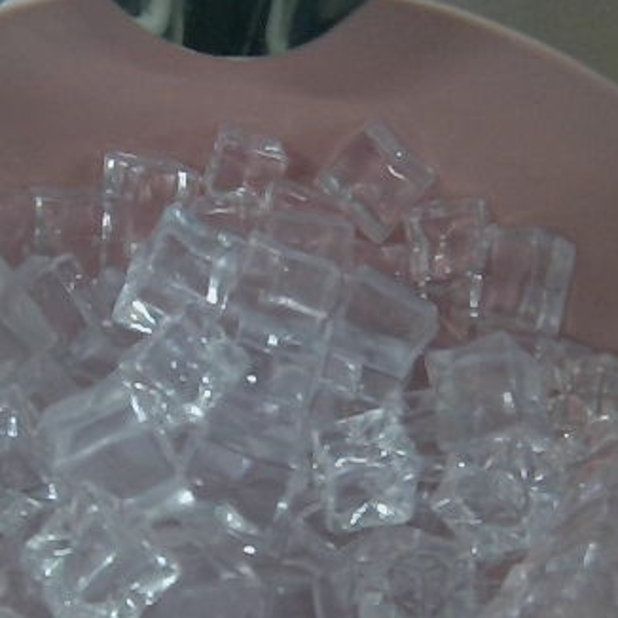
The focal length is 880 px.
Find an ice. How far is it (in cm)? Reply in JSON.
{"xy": [374, 177], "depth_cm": 23.3}
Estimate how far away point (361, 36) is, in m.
0.219
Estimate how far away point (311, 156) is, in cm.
23.8
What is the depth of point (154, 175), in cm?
23.5
